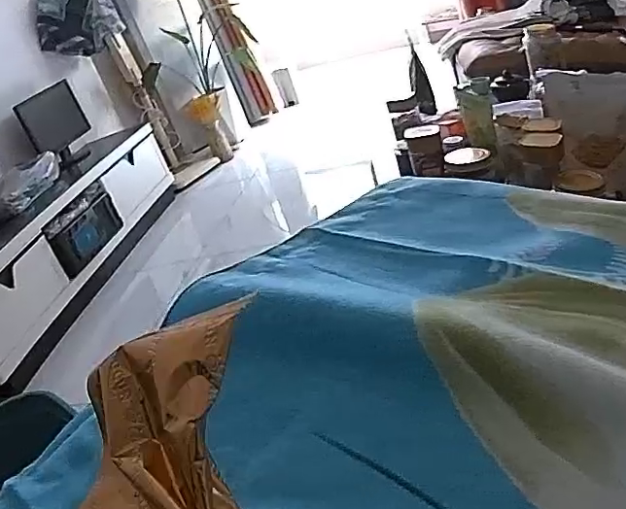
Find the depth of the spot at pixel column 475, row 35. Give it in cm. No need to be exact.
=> The camera is 237 centimeters from the spot at pixel column 475, row 35.
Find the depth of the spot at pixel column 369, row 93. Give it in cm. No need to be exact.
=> The camera is 358 centimeters from the spot at pixel column 369, row 93.
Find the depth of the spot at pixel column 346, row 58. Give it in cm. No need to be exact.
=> The camera is 393 centimeters from the spot at pixel column 346, row 58.
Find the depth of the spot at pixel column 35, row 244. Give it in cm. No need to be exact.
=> The camera is 193 centimeters from the spot at pixel column 35, row 244.
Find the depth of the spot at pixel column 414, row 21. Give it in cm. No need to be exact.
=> The camera is 376 centimeters from the spot at pixel column 414, row 21.
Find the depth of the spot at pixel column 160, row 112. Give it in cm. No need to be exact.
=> The camera is 313 centimeters from the spot at pixel column 160, row 112.
